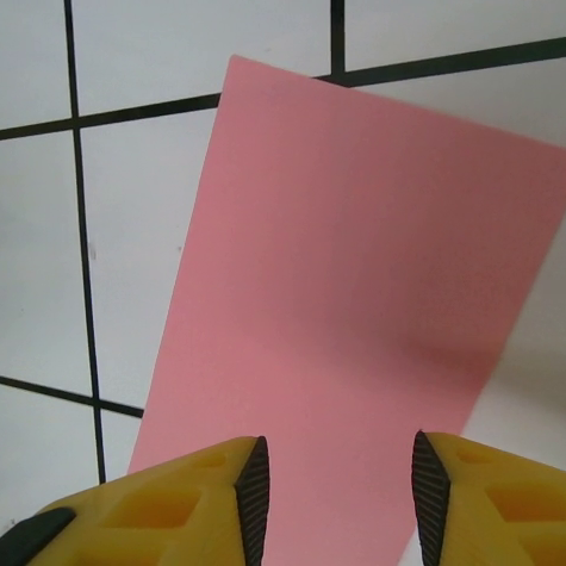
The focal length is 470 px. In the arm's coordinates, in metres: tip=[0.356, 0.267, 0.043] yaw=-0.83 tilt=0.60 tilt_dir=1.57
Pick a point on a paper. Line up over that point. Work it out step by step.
Paper: pixel (355, 316)
Where the gripper would land: (395, 410)
Offset right in the picture ≈ -0.010 m
Offset up in the picture ≈ 0.024 m
Picture right, in the arm's axes = (cos(yaw), sin(yaw)) = (cos(-0.83), sin(-0.83)) = (0.675, -0.738)
Picture up, in the arm's axes = (-sin(yaw), cos(yaw)) = (0.738, 0.675)
Move = offset right · picture right + offset up · picture up = -0.010 · (0.675, -0.738) + 0.024 · (0.738, 0.675) = (0.011, 0.024) m
Goal = tip + move = (0.356, 0.267) + (0.011, 0.024) = (0.367, 0.291) m
Distance to move = √(0.011² + 0.024²) = 0.026 m
Already lined up (within 0.02 m)? 0.026 ≥ 0.02, so no
